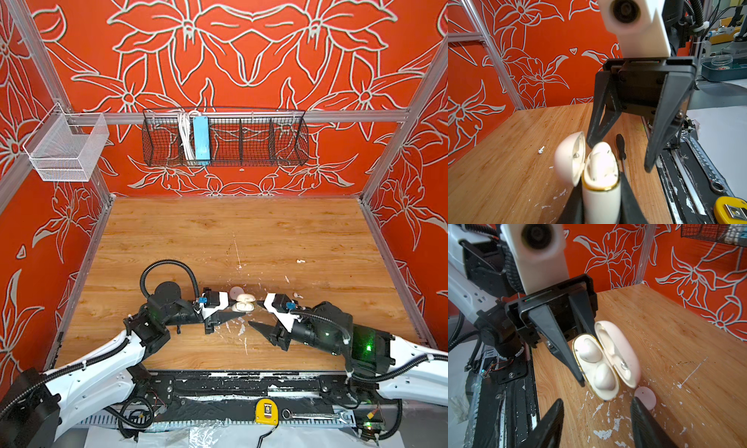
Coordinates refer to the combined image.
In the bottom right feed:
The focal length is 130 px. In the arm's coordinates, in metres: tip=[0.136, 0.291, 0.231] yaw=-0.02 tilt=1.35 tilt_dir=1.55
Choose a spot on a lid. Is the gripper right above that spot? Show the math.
Lid: at (622, 355)
Where the gripper would land: (596, 403)
Error right in the picture ≈ 0.019 m
Error up in the picture ≈ 0.018 m
Picture right, in the arm's axes = (cos(yaw), sin(yaw)) = (cos(-0.02), sin(-0.02)) = (1.000, -0.020)
Picture up, in the arm's axes = (-sin(yaw), cos(yaw)) = (0.020, 1.000)
Move = error right × picture right + error up × picture up = 0.019 × (1.000, -0.020) + 0.018 × (0.020, 1.000) = (0.019, 0.018) m
Target = tip + move = (0.136, 0.291) + (0.019, 0.018) = (0.155, 0.309) m
Distance to move = √(0.019² + 0.018²) = 0.026 m
Lined up (within 0.02 m)? 0.026 ≥ 0.02, so no
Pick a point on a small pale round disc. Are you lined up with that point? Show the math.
Small pale round disc: at (645, 396)
Where the gripper would land: (596, 403)
Error right in the picture ≈ 0.116 m
Error up in the picture ≈ 0.094 m
Picture right, in the arm's axes = (cos(yaw), sin(yaw)) = (cos(-0.02), sin(-0.02)) = (1.000, -0.020)
Picture up, in the arm's axes = (-sin(yaw), cos(yaw)) = (0.020, 1.000)
Move = error right × picture right + error up × picture up = 0.116 × (1.000, -0.020) + 0.094 × (0.020, 1.000) = (0.118, 0.092) m
Target = tip + move = (0.136, 0.291) + (0.118, 0.092) = (0.254, 0.383) m
Distance to move = √(0.118² + 0.092²) = 0.150 m
Lined up (within 0.02 m)? 0.150 ≥ 0.02, so no
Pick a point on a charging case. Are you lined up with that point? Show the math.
Charging case: at (597, 364)
Where the gripper would land: (596, 403)
Error right in the picture ≈ 0.001 m
Error up in the picture ≈ 0.019 m
Picture right, in the arm's axes = (cos(yaw), sin(yaw)) = (cos(-0.02), sin(-0.02)) = (1.000, -0.020)
Picture up, in the arm's axes = (-sin(yaw), cos(yaw)) = (0.020, 1.000)
Move = error right × picture right + error up × picture up = 0.001 × (1.000, -0.020) + 0.019 × (0.020, 1.000) = (0.001, 0.019) m
Target = tip + move = (0.136, 0.291) + (0.001, 0.019) = (0.137, 0.310) m
Distance to move = √(0.001² + 0.019²) = 0.019 m
Lined up (within 0.02 m)? 0.019 < 0.02, so yes
